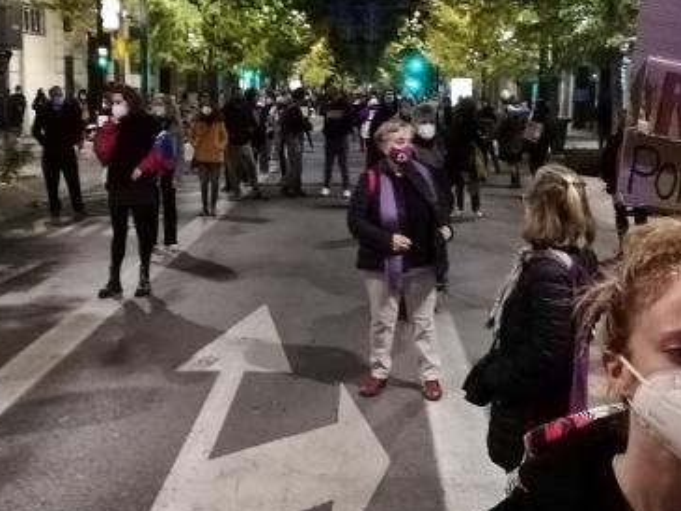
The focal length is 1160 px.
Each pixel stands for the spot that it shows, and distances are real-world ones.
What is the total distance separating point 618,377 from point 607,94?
32.9 metres

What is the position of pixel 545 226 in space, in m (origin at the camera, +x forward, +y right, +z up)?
(4.62, 0.82, 0.12)

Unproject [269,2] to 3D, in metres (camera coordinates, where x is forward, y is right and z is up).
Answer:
(40.13, -2.46, 8.76)

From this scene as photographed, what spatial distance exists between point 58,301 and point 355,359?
3.52 meters

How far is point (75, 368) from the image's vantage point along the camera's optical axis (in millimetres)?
8600

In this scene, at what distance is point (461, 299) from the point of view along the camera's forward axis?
1143 centimetres

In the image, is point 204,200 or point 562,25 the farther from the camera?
point 562,25

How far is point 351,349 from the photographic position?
930 cm

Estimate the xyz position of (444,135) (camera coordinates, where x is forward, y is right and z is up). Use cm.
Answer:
(1987, 179, 206)

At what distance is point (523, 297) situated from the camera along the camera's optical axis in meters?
4.53

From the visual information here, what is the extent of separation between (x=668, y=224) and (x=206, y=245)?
1321 centimetres

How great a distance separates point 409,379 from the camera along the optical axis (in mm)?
8400

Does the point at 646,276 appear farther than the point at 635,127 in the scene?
No

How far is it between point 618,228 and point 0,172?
35.7 ft

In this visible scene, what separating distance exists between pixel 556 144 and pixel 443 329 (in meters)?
22.3

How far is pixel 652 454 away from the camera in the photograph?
5.95 ft

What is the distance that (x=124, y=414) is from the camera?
744 centimetres

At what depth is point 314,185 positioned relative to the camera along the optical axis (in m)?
24.0

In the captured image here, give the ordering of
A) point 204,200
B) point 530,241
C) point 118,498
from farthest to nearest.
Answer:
point 204,200 > point 118,498 > point 530,241

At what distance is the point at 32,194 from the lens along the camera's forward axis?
20.5m

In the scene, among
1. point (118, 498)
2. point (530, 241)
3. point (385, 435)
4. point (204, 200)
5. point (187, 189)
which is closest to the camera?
point (530, 241)

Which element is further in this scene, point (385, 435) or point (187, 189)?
point (187, 189)

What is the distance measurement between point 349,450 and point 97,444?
4.82 feet
